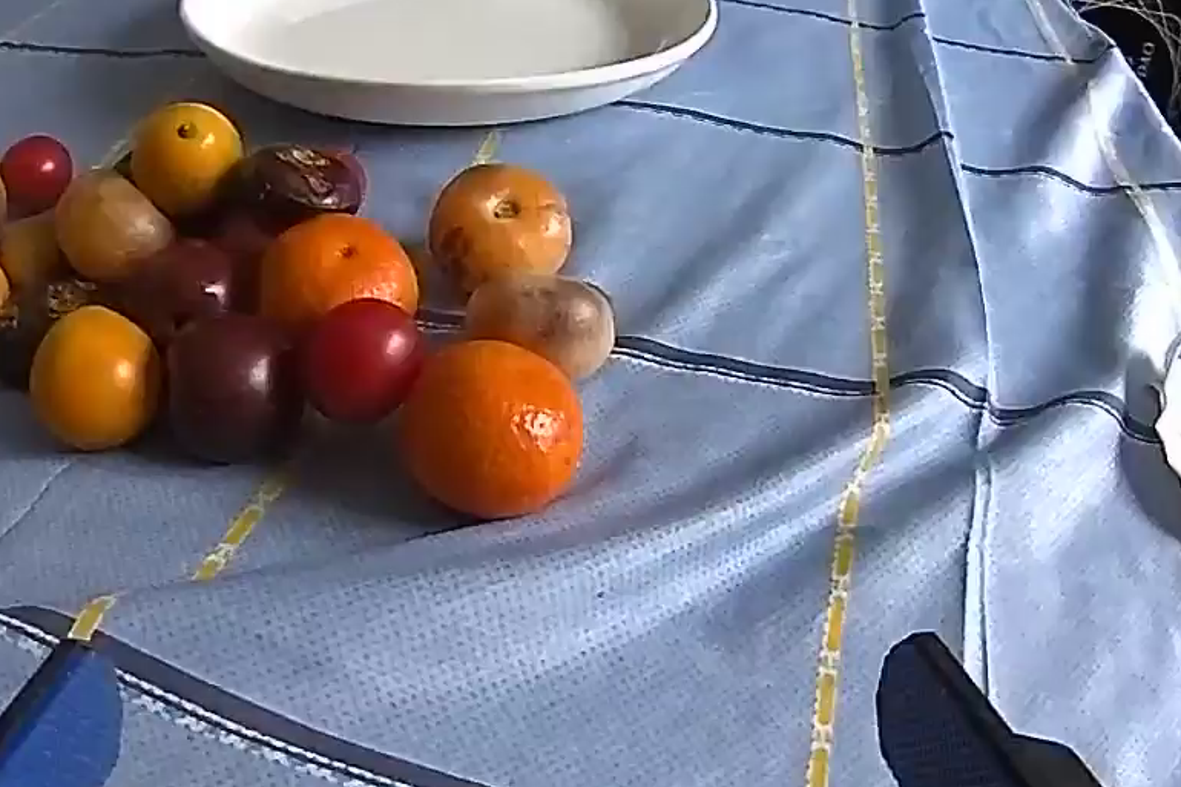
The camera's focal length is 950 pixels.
1. Between the white oval plate and the tomato seen at (x=364, y=349), which is nearer the lens?
The tomato
2. Measure the width of the tomato seen at (x=364, y=349) from the image. Round it.
0.03 m
